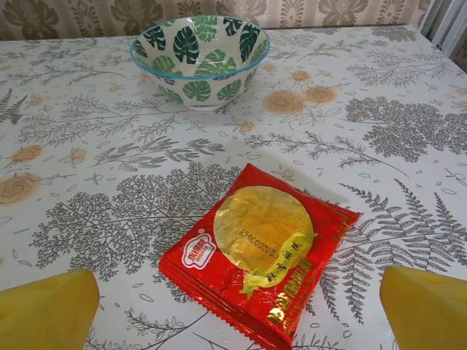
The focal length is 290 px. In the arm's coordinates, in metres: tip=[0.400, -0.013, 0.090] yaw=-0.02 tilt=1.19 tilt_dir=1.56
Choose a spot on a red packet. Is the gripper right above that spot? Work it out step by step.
Red packet: at (252, 260)
Going straight down, the gripper lands at: (241, 335)
Offset right in the image ≈ 0.007 m
Offset up in the image ≈ 0.035 m
Image right, in the arm's axes = (cos(yaw), sin(yaw)) = (cos(-0.02), sin(-0.02)) = (1.000, -0.020)
Image up, in the arm's axes = (-sin(yaw), cos(yaw)) = (0.020, 1.000)
Move = offset right × image right + offset up × image up = 0.007 × (1.000, -0.020) + 0.035 × (0.020, 1.000) = (0.008, 0.035) m
New position = tip + move = (0.400, -0.013) + (0.008, 0.035) = (0.408, 0.022) m
Distance to move = √(0.008² + 0.035²) = 0.036 m
Lined up (within 0.02 m)? 0.036 ≥ 0.02, so no
